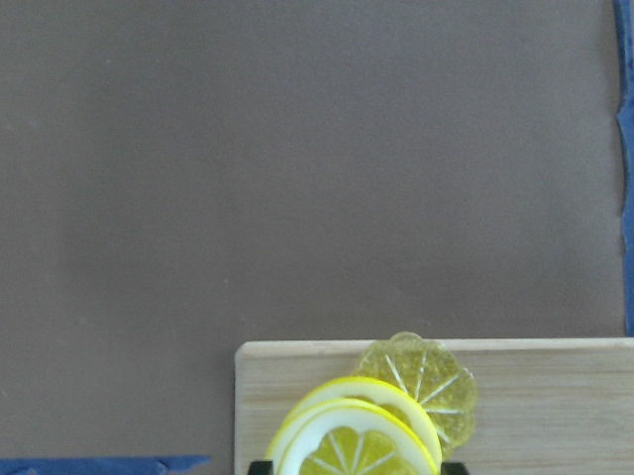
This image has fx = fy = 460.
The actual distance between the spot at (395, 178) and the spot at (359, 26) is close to 6.9 cm.
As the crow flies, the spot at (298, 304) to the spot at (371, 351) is 3.8 cm.
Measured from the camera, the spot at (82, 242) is 19.1 cm away.
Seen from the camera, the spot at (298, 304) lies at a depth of 19.0 cm.
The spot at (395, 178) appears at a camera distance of 19.4 cm.
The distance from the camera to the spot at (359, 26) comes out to 19.9 cm.
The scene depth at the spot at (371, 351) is 16.8 cm.
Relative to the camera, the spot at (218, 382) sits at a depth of 18.7 cm.
